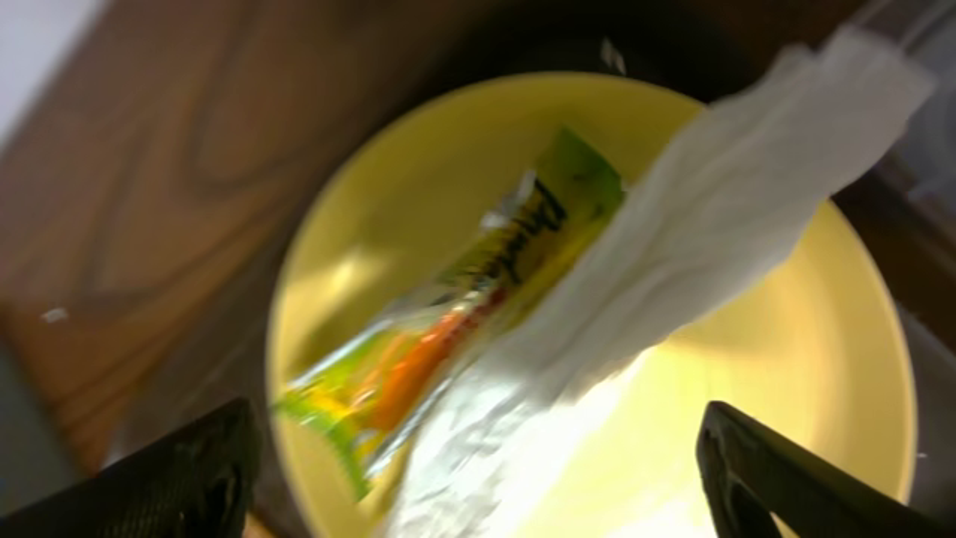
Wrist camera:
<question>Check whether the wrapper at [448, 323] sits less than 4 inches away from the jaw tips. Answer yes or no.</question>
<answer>yes</answer>
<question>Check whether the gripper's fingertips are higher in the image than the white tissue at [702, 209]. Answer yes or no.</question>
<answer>no</answer>
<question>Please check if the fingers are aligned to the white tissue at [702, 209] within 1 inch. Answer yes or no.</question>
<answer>no</answer>
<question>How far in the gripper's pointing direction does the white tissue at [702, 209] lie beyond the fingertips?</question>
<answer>approx. 1.5 inches</answer>
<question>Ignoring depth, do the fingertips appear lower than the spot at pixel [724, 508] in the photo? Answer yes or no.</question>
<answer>no</answer>
